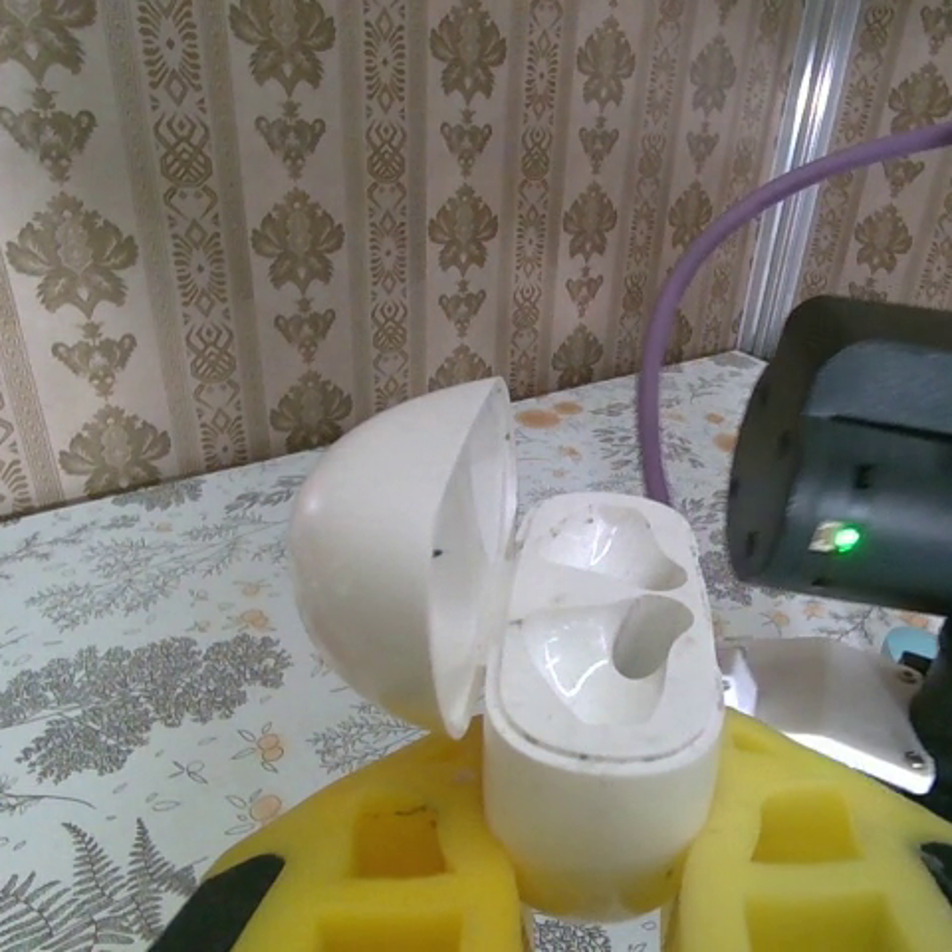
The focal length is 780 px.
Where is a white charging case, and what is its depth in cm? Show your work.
Location: (590, 695)
Endpoints: (365, 421), (701, 825)
Apparent size = √((701 - 365)² + (825 - 421)²) = 525 px
Physical size ≈ 4.4 cm
Distance = focal length · physical size / apparent size = 780 · 4.4 / 525 = 6.5 cm
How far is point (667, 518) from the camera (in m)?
0.090
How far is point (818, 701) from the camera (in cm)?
23.0
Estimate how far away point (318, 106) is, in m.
0.529
